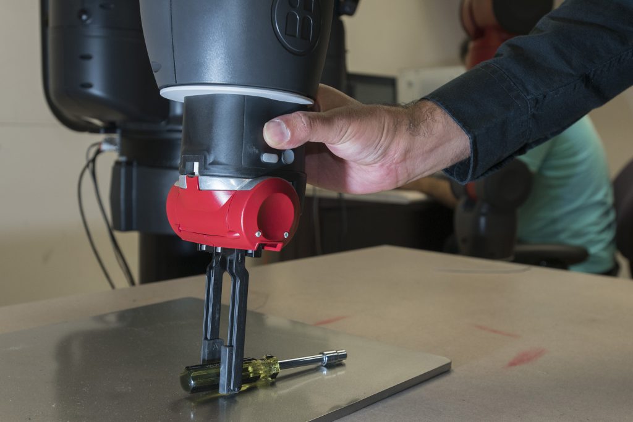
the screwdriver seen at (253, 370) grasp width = 24 mm
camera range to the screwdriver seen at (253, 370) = 929 mm
